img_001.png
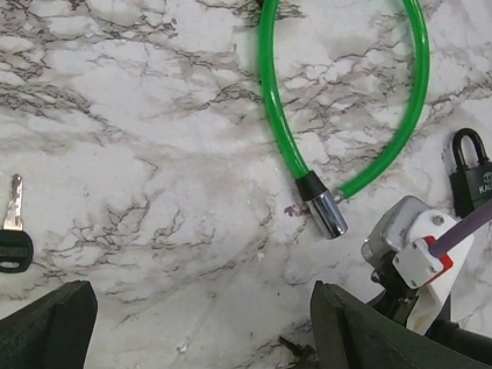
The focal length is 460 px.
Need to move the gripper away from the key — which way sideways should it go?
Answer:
Right
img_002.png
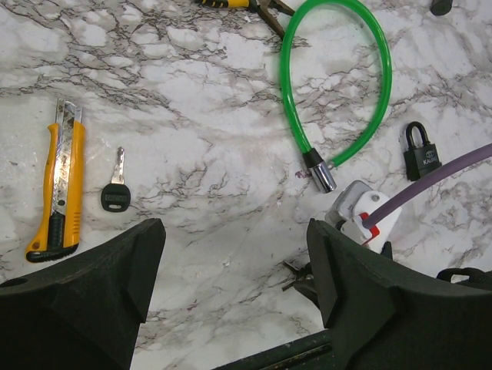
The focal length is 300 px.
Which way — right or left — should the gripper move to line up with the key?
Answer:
Left
